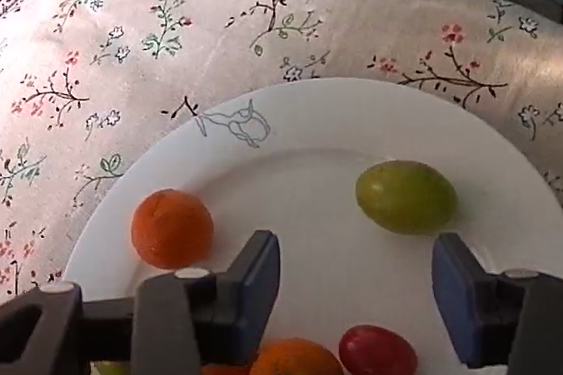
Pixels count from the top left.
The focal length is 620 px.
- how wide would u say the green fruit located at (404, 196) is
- Roughly 3.6cm.
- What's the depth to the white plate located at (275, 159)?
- Roughly 25.2cm.
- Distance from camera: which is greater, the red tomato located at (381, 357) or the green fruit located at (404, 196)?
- The green fruit.
